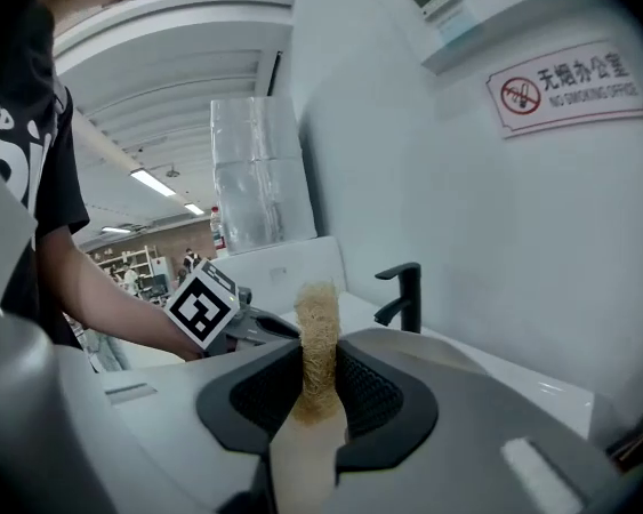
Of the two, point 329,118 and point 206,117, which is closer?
point 329,118

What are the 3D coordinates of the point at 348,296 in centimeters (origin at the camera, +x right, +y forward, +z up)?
(10.3, 63.4, -14.9)

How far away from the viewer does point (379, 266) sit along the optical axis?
48.8 cm

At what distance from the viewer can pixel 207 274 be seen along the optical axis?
0.525 feet

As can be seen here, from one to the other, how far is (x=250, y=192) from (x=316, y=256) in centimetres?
34.6

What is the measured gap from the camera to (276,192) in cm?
63.3

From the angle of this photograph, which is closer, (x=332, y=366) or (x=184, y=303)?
(x=332, y=366)

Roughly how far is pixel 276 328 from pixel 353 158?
1.677ft

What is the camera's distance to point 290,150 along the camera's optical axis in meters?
0.642

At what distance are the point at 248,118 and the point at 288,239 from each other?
1.763 ft

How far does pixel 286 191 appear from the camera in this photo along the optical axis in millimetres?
647

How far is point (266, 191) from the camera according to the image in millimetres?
618

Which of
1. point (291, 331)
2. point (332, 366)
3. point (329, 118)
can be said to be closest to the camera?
point (332, 366)

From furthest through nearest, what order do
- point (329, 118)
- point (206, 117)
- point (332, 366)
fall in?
point (206, 117) → point (329, 118) → point (332, 366)

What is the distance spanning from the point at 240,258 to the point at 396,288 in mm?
492

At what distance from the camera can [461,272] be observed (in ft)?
0.883

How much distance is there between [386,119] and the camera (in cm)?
34.0

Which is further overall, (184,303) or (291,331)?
(291,331)

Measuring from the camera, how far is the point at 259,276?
0.562 meters

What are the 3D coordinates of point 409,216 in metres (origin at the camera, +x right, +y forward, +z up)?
(0.202, 0.365, 0.094)

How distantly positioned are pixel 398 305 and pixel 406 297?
0.028 meters

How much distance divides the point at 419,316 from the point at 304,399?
0.274m

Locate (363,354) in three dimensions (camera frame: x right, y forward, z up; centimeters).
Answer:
(2.2, 8.0, -5.0)
